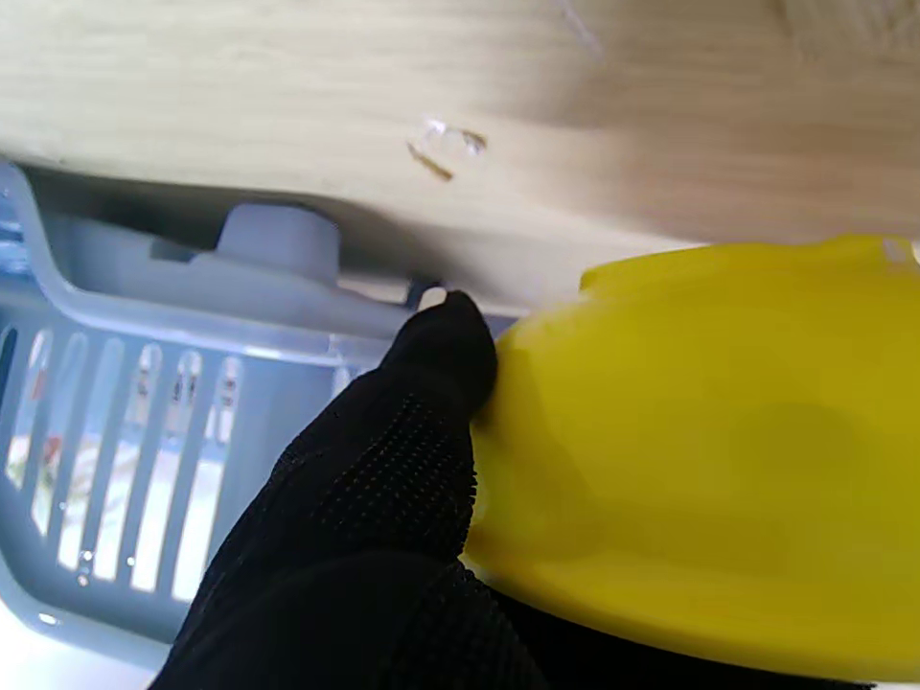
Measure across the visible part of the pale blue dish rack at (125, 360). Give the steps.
Physical size ≈ 17.4 cm
Edges: (81, 645), (154, 236)
Apparent size = √((154 - 81)² + (645 - 236)²) = 415 px
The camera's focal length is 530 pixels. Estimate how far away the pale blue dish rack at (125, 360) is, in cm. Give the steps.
Depth = focal length · physical size / apparent size = 530 · 17.4 / 415 = 22.2 cm
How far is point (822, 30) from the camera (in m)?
0.08
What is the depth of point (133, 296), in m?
0.23
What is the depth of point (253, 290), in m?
0.22
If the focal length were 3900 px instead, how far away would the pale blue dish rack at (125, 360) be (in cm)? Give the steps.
Depth = focal length · physical size / apparent size = 3900 · 17.4 / 415 = 163.5 cm
